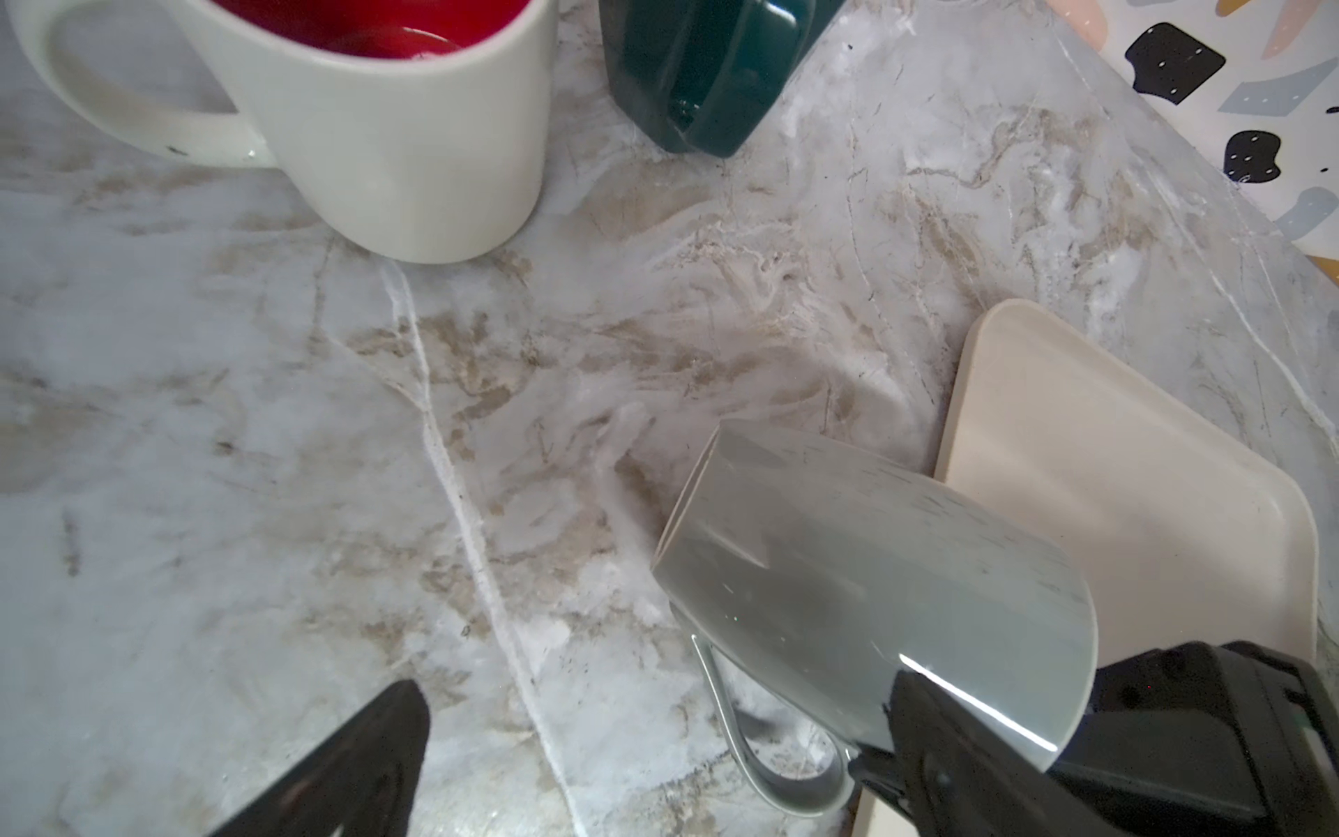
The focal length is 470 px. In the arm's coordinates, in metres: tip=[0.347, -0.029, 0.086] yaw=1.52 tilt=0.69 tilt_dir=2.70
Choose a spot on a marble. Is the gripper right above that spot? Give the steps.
Marble: at (346, 466)
Where the gripper would land: (597, 623)
Gap right in the image ≈ -0.083 m
Gap up in the image ≈ 0.050 m
Image right, in the arm's axes = (cos(yaw), sin(yaw)) = (cos(1.52), sin(1.52)) = (0.051, 0.999)
Image up, in the arm's axes = (-sin(yaw), cos(yaw)) = (-0.999, 0.051)
Move = gap right × image right + gap up × image up = -0.083 × (0.051, 0.999) + 0.050 × (-0.999, 0.051) = (-0.054, -0.080) m
Target = tip + move = (0.347, -0.029) + (-0.054, -0.080) = (0.293, -0.109) m
Length of the move = √((-0.054)² + (-0.080)²) = 0.097 m
Lined up (within 0.02 m)? 0.097 ≥ 0.02, so no
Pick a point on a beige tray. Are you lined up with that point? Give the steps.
Beige tray: at (1183, 524)
Where the gripper would land: (597, 623)
Gap right in the image ≈ 0.321 m
Gap up in the image ≈ 0.031 m
Image right, in the arm's axes = (cos(yaw), sin(yaw)) = (cos(1.52), sin(1.52)) = (0.051, 0.999)
Image up, in the arm's axes = (-sin(yaw), cos(yaw)) = (-0.999, 0.051)
Move = gap right × image right + gap up × image up = 0.321 × (0.051, 0.999) + 0.031 × (-0.999, 0.051) = (-0.015, 0.322) m
Target = tip + move = (0.347, -0.029) + (-0.015, 0.322) = (0.332, 0.293) m
Length of the move = √((-0.015)² + 0.322²) = 0.322 m
Lined up (within 0.02 m)? 0.322 ≥ 0.02, so no
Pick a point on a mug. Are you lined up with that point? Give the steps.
Mug: at (406, 146)
Where the gripper would land: (597, 623)
Gap right in the image ≈ -0.058 m
Gap up in the image ≈ 0.114 m
Image right, in the arm's axes = (cos(yaw), sin(yaw)) = (cos(1.52), sin(1.52)) = (0.051, 0.999)
Image up, in the arm's axes = (-sin(yaw), cos(yaw)) = (-0.999, 0.051)
Move = gap right × image right + gap up × image up = -0.058 × (0.051, 0.999) + 0.114 × (-0.999, 0.051) = (-0.117, -0.052) m
Target = tip + move = (0.347, -0.029) + (-0.117, -0.052) = (0.230, -0.081) m
Length of the move = √((-0.117)² + (-0.052)²) = 0.128 m
Lined up (within 0.02 m)? 0.128 ≥ 0.02, so no
